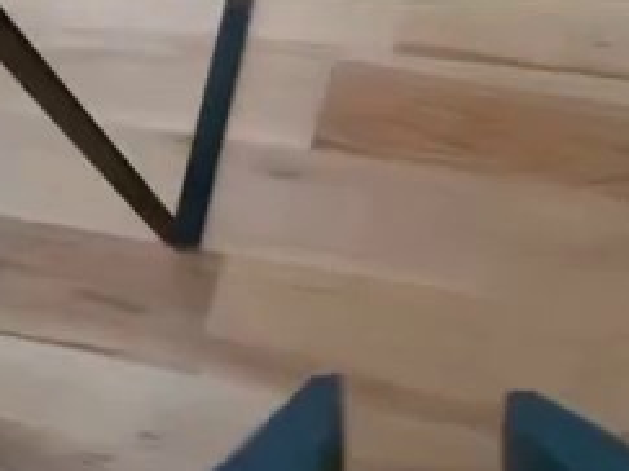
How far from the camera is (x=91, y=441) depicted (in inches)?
10.92

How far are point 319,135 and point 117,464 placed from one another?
0.132 metres

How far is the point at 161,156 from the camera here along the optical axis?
0.316 metres

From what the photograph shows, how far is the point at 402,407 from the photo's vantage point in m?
0.261

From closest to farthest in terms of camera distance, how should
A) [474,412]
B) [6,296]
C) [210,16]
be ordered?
[474,412] < [6,296] < [210,16]

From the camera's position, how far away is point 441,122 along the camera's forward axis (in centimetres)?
29.8

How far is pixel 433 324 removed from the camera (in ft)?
0.884

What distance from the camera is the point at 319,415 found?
93 millimetres

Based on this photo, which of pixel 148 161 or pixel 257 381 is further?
pixel 148 161

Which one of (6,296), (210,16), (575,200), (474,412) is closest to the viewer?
(474,412)

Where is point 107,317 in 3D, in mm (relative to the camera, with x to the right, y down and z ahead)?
(-71, 29, 294)

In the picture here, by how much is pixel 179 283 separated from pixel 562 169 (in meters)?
0.137

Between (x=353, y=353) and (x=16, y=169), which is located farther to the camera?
(x=16, y=169)

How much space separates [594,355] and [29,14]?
0.261 metres

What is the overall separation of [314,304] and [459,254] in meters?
0.051

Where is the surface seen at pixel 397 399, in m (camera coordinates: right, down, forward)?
(0.027, 0.052, 0.262)

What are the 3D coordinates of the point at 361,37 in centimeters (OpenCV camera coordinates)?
(1.8, -7.4, 31.9)

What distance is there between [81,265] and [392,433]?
127mm

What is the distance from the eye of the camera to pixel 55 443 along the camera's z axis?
0.280 meters

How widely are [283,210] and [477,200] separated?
0.221 ft

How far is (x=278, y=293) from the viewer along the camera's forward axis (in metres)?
0.285

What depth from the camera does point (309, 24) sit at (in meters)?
0.326

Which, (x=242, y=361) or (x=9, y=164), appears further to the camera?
(x=9, y=164)
